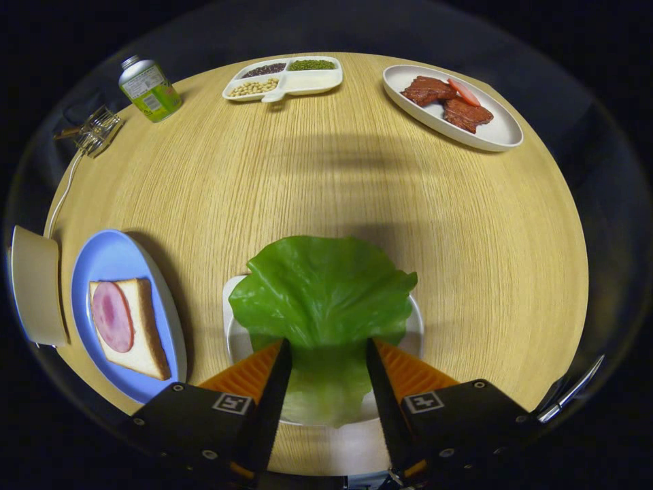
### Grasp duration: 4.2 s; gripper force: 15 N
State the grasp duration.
4.2 s

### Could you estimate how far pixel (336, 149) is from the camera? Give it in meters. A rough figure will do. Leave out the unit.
0.19

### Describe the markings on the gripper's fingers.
Each finger has a small black-and-white square marker on it.

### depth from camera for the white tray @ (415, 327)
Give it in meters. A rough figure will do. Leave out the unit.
0.14

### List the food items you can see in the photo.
Leafy greens, bread with a pink meat slice, reddish-brown meat pieces, beans

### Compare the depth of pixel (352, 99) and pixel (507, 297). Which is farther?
pixel (352, 99)

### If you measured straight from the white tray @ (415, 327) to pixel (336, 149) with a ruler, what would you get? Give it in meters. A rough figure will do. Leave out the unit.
0.19

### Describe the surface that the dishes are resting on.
They are on a light wooden table.

